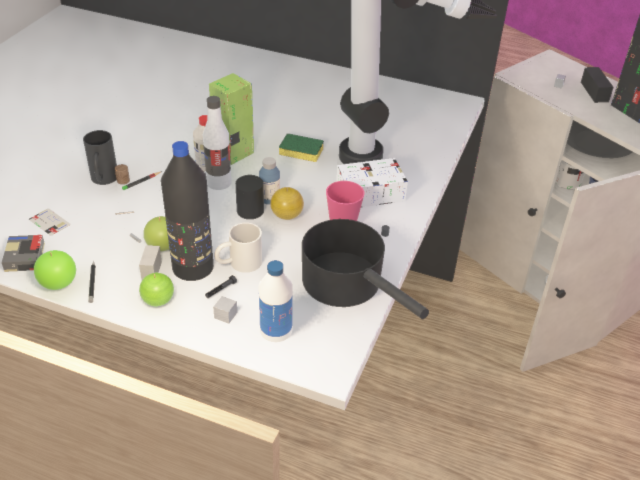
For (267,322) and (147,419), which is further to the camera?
(267,322)

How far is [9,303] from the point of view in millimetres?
2560

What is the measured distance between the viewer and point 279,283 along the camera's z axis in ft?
4.681

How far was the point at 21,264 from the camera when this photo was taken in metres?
1.625

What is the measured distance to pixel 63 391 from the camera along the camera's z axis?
1077 mm

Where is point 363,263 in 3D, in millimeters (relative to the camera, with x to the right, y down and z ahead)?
(94, 51, 1681)

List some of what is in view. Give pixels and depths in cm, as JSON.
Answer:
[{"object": "cup", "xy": [344, 195], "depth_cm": 177.6}, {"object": "box", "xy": [22, 252], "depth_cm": 164.0}]

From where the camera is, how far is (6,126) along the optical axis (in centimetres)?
204.1

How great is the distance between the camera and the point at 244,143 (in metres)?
1.938

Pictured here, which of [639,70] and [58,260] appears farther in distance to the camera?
[639,70]

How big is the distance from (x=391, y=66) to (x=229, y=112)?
633 millimetres

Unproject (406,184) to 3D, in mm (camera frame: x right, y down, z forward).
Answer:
(201, -129, 1819)

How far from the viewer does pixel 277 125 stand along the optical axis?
6.833ft

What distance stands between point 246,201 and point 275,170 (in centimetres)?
10.1

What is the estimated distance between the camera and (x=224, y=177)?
1.847 meters

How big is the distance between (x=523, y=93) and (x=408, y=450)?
108.4 cm

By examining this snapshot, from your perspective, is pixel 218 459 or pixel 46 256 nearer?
pixel 218 459

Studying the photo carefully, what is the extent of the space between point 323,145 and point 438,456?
0.920 metres
